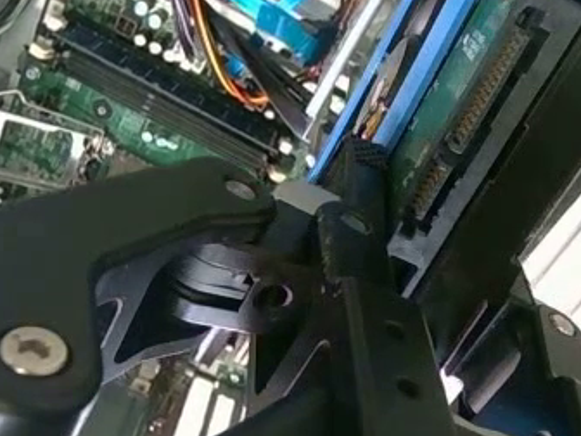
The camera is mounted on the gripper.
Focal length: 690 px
(1) Depth reading at the surface at (213, 269)?
Solution: 10.8 centimeters
(2) Checking: how far is the surface at (277, 301) from my camera right now?
Solution: 11.0 centimeters
(3) What distance separates the surface at (317, 141) from the camera?
Solution: 28.3 centimeters
(4) What's the depth to the disk at (491, 63)?
Solution: 11.7 centimeters
(5) What's the length of the vector from the surface at (459, 23) to the surface at (455, 173)?
Solution: 3.8 centimeters
(6) If I'm looking through this camera, how far away is the surface at (459, 23)?
Solution: 14.1 centimeters
